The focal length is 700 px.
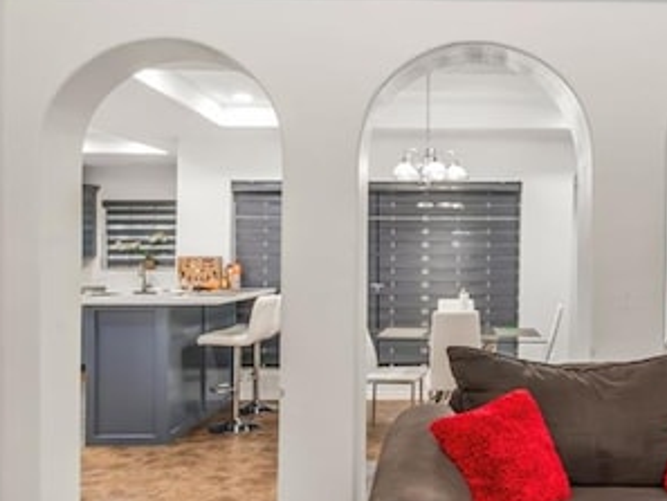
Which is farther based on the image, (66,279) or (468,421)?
(66,279)

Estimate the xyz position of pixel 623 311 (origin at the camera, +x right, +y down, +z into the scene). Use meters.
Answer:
(1.25, 0.26, 2.83)

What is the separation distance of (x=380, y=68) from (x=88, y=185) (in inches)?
228

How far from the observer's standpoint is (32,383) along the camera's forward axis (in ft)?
10.4

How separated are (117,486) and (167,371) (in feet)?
3.32

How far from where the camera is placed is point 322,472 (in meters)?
2.97

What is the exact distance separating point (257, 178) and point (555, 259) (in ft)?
9.55

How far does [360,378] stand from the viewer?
10.0 feet

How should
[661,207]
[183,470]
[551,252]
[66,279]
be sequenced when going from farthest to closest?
1. [551,252]
2. [183,470]
3. [66,279]
4. [661,207]

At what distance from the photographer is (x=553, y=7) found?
290cm

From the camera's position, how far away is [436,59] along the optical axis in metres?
3.07

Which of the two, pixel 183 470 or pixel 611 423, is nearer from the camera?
pixel 611 423

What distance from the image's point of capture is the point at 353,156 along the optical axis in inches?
118

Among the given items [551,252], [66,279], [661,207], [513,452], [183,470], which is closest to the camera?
[513,452]

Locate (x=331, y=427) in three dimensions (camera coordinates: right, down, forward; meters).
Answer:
(0.00, 0.75, 2.97)

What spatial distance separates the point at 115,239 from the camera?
8.22 metres

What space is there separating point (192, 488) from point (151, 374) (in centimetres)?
118

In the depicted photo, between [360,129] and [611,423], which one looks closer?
[611,423]

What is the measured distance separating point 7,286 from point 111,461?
6.33 feet

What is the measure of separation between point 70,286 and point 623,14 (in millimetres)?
2729

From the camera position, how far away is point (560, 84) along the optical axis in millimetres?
2942

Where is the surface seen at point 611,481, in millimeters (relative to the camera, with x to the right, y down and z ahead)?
(999, 834, 2334)

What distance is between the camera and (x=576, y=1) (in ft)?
9.41
